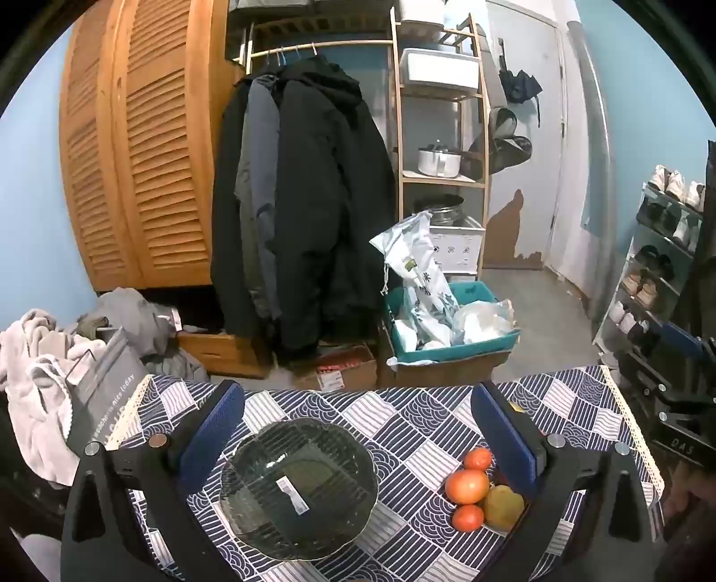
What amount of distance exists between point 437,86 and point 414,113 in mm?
282

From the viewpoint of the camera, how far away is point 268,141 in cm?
52.9

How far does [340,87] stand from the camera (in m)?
0.56

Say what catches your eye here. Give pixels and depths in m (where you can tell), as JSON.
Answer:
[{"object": "yellow-green fruit", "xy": [504, 507], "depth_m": 0.258}, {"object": "blue-and-white patterned tablecloth", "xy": [403, 417], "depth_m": 0.452}, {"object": "orange tomato", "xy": [466, 486], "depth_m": 0.297}, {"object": "dark glass ribbed bowl", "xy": [299, 488]}]

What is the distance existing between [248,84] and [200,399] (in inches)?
30.12

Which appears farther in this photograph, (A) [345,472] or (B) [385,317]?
(B) [385,317]

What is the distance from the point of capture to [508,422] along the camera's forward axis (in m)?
0.08

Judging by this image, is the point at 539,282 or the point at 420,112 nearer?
the point at 420,112

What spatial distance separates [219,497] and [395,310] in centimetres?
65.0

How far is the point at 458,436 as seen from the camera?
1.381 ft

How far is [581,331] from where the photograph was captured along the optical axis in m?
1.15

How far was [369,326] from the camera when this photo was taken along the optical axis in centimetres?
84.7

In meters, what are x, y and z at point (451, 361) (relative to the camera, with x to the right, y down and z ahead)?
(0.241, 0.152, 0.655)

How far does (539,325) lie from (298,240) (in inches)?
51.92

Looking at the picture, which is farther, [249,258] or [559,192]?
[559,192]

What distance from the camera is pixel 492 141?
0.73m

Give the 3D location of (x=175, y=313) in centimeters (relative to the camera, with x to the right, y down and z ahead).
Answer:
(-69.5, 4.3, 89.4)

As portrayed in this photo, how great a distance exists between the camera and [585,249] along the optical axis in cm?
131.9
